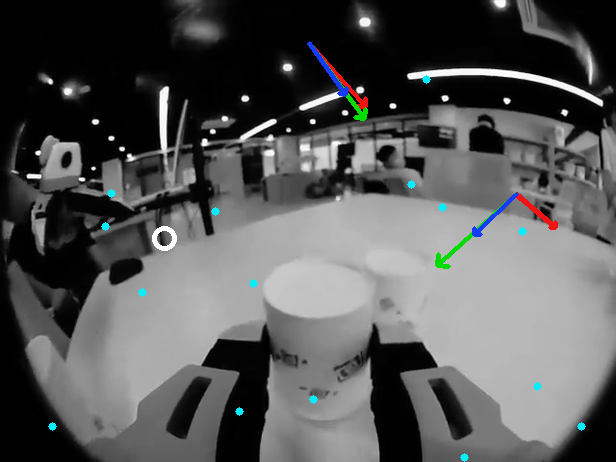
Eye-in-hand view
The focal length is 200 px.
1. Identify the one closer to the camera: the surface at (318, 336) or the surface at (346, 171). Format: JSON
{"value": "surface at (318, 336)"}
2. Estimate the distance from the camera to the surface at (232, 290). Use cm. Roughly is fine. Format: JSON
{"value_cm": 27}
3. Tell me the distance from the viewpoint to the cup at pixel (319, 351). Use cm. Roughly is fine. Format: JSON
{"value_cm": 8}
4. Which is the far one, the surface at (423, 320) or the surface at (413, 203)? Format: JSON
{"value": "surface at (413, 203)"}
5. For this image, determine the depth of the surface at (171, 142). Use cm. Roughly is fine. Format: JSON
{"value_cm": 441}
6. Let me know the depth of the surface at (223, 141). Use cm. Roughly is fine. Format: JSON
{"value_cm": 517}
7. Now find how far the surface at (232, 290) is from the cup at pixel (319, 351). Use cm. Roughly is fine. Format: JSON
{"value_cm": 23}
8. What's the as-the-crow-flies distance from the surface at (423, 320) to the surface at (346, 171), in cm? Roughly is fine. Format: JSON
{"value_cm": 543}
